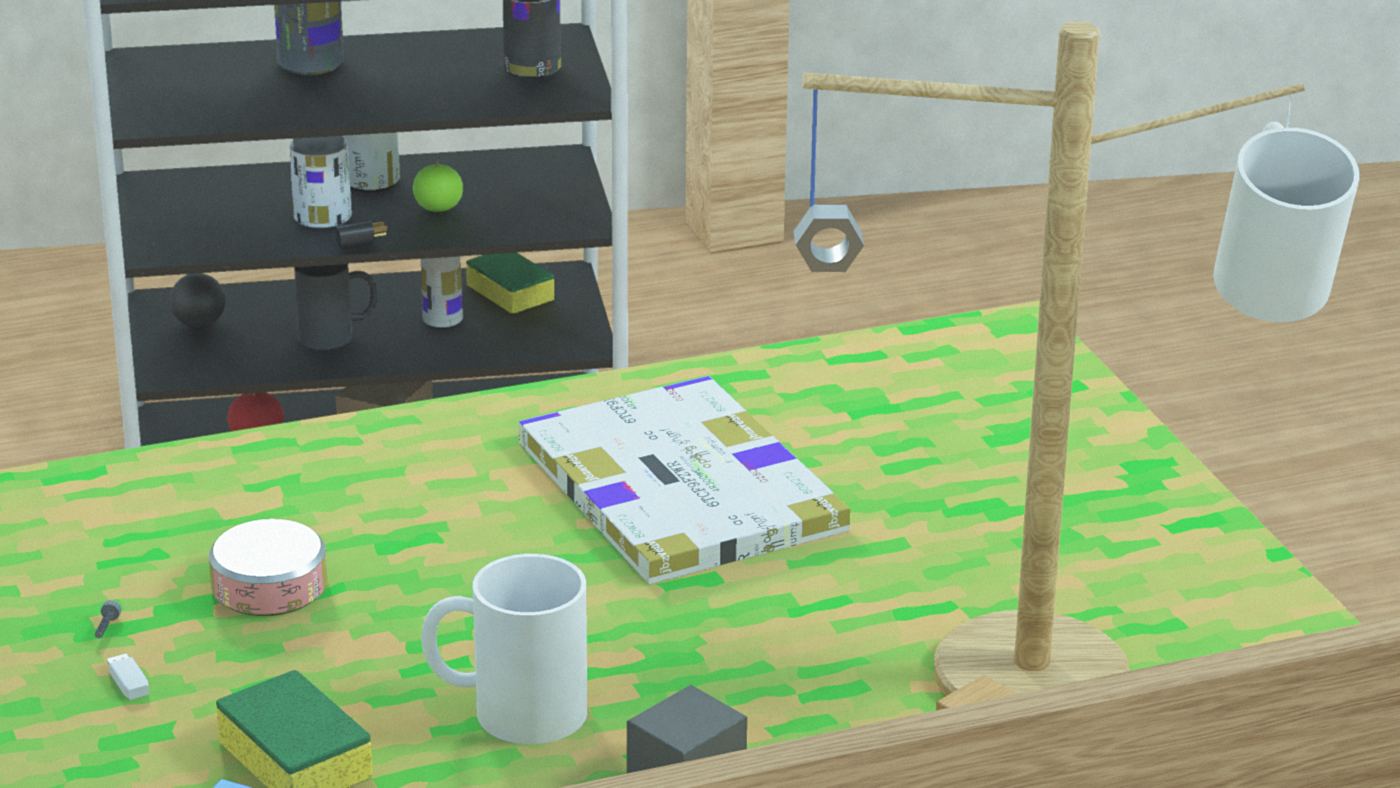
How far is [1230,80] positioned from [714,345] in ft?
3.43

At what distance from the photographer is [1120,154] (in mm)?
4932

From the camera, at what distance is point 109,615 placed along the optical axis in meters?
2.19

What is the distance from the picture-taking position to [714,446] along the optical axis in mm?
2390

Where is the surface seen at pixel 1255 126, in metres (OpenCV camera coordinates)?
(0.902, -0.435, 4.949)

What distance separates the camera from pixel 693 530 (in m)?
2.28

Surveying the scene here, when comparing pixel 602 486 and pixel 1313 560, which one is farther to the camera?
pixel 1313 560

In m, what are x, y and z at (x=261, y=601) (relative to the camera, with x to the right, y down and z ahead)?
(-0.317, 0.150, 2.200)

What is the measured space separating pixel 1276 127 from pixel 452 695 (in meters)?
0.68

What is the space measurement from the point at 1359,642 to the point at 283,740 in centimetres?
76.9

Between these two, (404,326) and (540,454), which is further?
(404,326)

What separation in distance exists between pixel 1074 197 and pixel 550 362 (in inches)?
82.02

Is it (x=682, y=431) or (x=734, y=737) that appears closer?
(x=734, y=737)

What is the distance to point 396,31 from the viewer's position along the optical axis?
15.170 feet

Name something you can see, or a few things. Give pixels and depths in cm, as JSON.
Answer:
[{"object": "mug", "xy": [522, 647], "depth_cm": 203.7}, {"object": "box", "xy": [683, 731], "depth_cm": 200.5}]

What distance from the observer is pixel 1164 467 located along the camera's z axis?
2409 millimetres

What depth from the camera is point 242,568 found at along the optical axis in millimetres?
2202

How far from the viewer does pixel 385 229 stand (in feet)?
12.76
